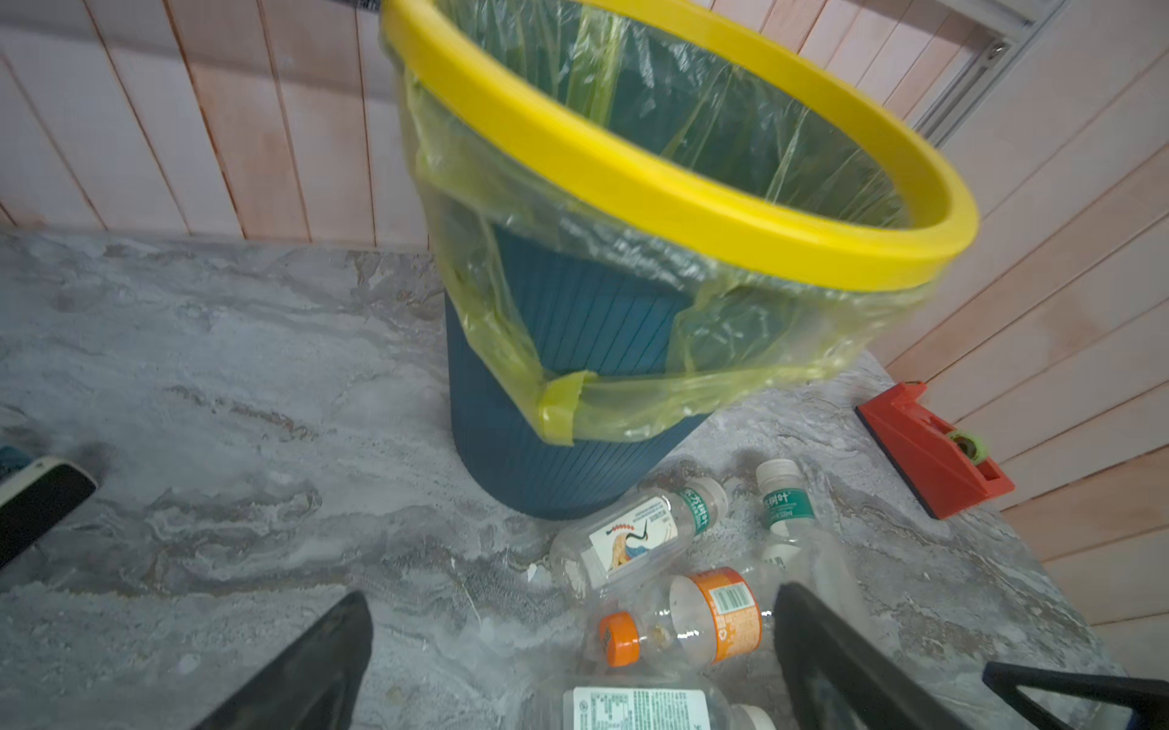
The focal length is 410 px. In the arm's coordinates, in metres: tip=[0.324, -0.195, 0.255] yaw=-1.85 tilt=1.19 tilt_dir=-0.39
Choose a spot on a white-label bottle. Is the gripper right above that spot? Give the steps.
White-label bottle: pixel (606, 553)
Going straight down, the gripper lands at: (474, 709)
Gap right in the picture: about 0.075 m
Gap up in the picture: about 0.079 m
Picture right, in the arm's axes = (cos(yaw), sin(yaw)) = (cos(-1.85), sin(-1.85)) = (-0.276, -0.961)
Picture up, in the arm's axes = (-sin(yaw), cos(yaw)) = (0.961, -0.276)
Move = gap right * picture right + gap up * picture up = 0.075 * (-0.276, -0.961) + 0.079 * (0.961, -0.276) = (0.055, -0.094) m
New position = tip + move = (0.324, -0.195) + (0.055, -0.094) = (0.379, -0.289) m
Length of the move = sqrt(0.055^2 + (-0.094)^2) = 0.109 m
Lined up (within 0.02 m)? 0.109 >= 0.02, so no
